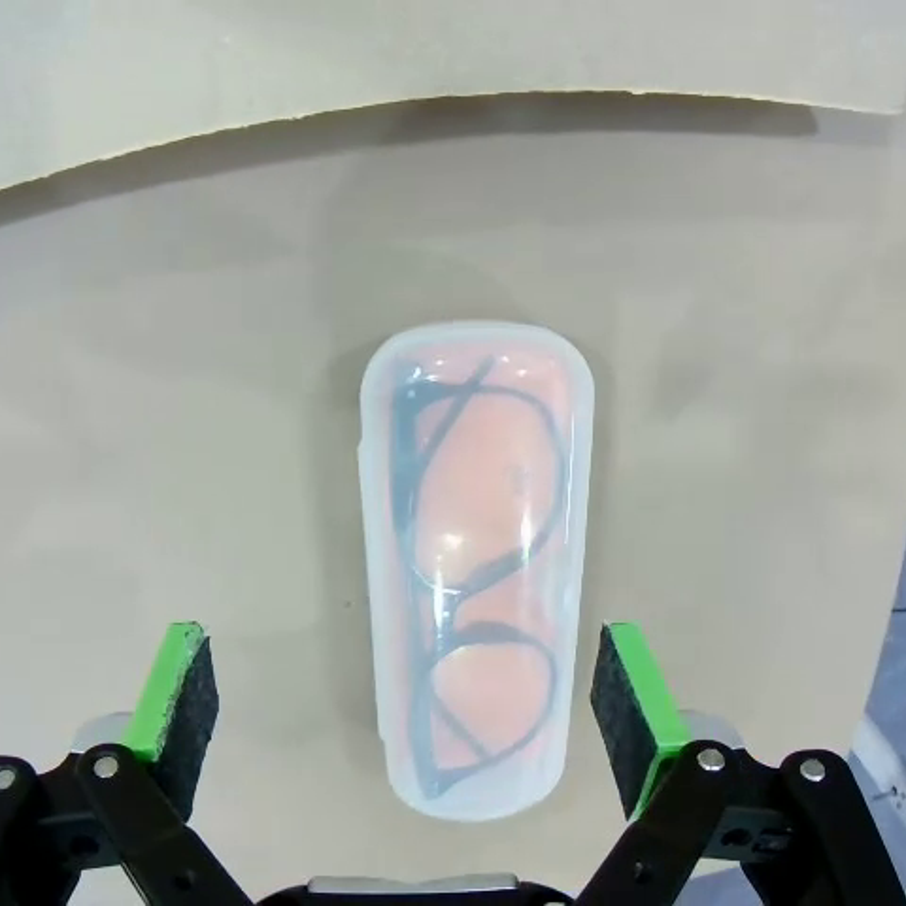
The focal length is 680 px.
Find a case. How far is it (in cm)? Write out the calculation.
Position in the image: (482, 563)
Edge pixels: (367, 570), (582, 570)
Size in pixels = 582 - 367 = 215 px
Real size ~ 6.9 cm
Depth = focal length * real size / size in pixels = 680 * 6.9 / 215 = 21.8 cm
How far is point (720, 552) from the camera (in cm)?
22.0
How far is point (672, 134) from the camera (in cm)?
17.3
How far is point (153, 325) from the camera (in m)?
0.183
